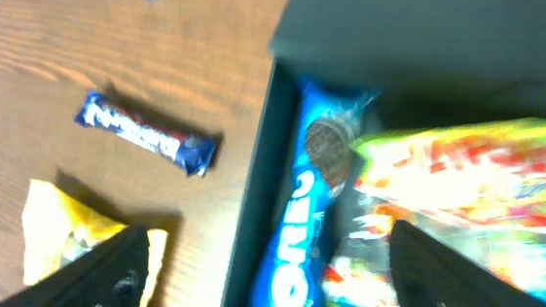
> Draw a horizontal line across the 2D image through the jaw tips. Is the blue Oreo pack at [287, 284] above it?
no
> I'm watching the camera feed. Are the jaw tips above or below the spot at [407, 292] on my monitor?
above
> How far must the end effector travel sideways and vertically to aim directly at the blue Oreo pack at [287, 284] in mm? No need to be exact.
right 14 millimetres; down 94 millimetres
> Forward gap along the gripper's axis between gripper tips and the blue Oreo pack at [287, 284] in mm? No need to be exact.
around 64 millimetres
